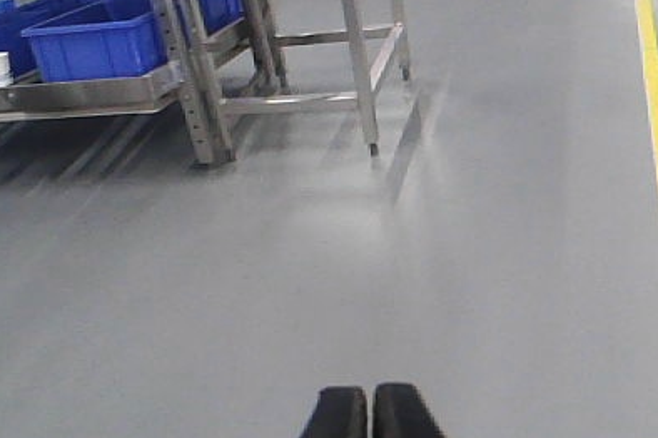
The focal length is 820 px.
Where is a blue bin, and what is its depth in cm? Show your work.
Location: (97, 40)
Opposite edges: (36, 59), (158, 28)
Size in the image = sqrt((158 - 36)^2 + (59 - 28)^2) = 126 px
Physical size ≈ 34.5 cm
Distance from the camera = focal length * physical size / size in the image = 820 * 34.5 / 126 = 224.5 cm
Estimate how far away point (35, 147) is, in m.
2.891
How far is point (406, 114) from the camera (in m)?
2.643
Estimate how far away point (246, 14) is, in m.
2.860
